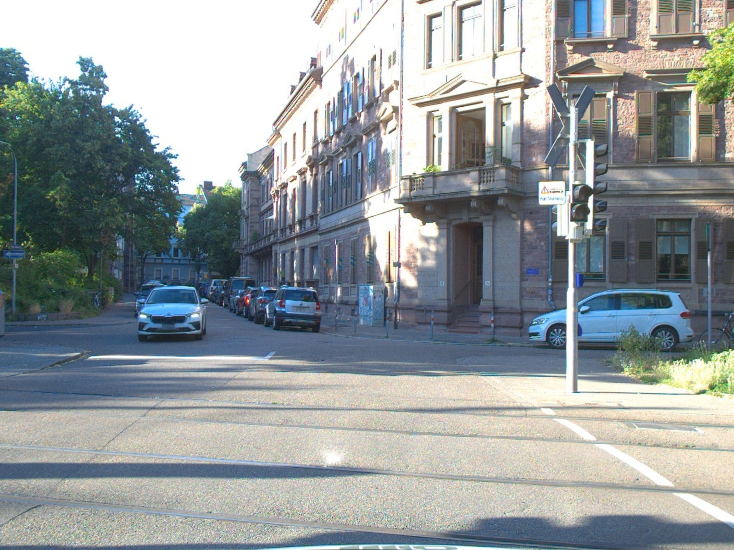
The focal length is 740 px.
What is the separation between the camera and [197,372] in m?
13.1

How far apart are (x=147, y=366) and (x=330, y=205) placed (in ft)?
87.9

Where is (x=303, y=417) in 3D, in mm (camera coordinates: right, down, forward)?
(-744, 1585, 8609)

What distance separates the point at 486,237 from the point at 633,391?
1510 cm

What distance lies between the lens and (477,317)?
27436 millimetres

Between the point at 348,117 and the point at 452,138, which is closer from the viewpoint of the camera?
the point at 452,138

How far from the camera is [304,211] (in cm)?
4826

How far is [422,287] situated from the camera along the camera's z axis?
92.8ft

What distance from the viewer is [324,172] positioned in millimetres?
42012

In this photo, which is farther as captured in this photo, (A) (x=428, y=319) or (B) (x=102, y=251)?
(B) (x=102, y=251)

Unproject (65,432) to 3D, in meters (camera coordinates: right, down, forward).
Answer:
(-3.04, 1.52, 7.47)

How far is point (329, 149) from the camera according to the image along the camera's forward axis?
1607 inches

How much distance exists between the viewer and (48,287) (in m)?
34.4

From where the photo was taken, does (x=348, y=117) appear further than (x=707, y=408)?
Yes

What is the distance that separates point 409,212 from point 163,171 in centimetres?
2121

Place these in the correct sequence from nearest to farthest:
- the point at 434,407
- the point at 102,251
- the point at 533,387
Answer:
the point at 434,407, the point at 533,387, the point at 102,251

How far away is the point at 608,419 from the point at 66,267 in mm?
34583

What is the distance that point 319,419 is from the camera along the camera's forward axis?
28.2ft

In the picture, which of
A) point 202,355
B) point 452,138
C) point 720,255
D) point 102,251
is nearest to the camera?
point 202,355

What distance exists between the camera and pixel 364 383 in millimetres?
11819

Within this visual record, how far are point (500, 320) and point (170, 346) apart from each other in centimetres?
1176

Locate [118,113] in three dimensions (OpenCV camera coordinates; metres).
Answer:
(-14.59, -9.06, 43.30)

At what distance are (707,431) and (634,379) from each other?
5857mm
